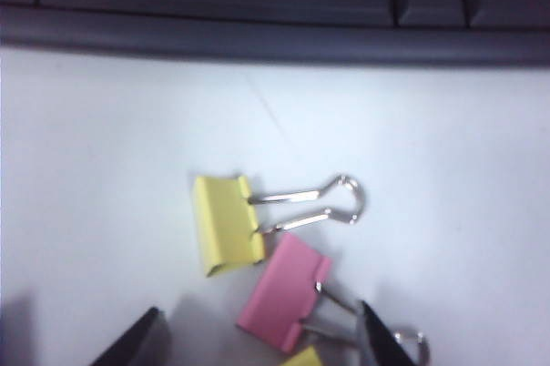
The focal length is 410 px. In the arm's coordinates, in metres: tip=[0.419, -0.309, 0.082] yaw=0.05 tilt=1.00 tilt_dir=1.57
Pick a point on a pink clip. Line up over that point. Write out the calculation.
Pink clip: at (283, 291)
Spot straight below the gripper: (258, 321)
Offset right in the image ≈ 0.004 m
Offset up in the image ≈ 0.005 m
Image right, in the arm's axes = (cos(yaw), sin(yaw)) = (cos(0.05), sin(0.05)) = (0.999, 0.050)
Image up, in the arm's axes = (-sin(yaw), cos(yaw)) = (-0.050, 0.999)
Move = offset right × image right + offset up × image up = 0.004 × (0.999, 0.050) + 0.005 × (-0.050, 0.999) = (0.004, 0.005) m
New position = tip + move = (0.419, -0.309) + (0.004, 0.005) = (0.423, -0.304) m
Distance to move = √(0.004² + 0.005²) = 0.006 m
Lined up before the move (within 0.02 m)? 0.006 < 0.02, so yes
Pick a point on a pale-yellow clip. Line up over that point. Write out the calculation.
Pale-yellow clip: at (228, 222)
Spot straight below the gripper: (258, 321)
Offset right in the image ≈ -0.009 m
Offset up in the image ≈ 0.019 m
Image right, in the arm's axes = (cos(yaw), sin(yaw)) = (cos(0.05), sin(0.05)) = (0.999, 0.050)
Image up, in the arm's axes = (-sin(yaw), cos(yaw)) = (-0.050, 0.999)
Move = offset right × image right + offset up × image up = -0.009 × (0.999, 0.050) + 0.019 × (-0.050, 0.999) = (-0.010, 0.019) m
New position = tip + move = (0.419, -0.309) + (-0.010, 0.019) = (0.409, -0.290) m
Distance to move = √((-0.010)² + 0.019²) = 0.021 m
Lined up before the move (within 0.02 m)? 0.021 ≥ 0.02, so no
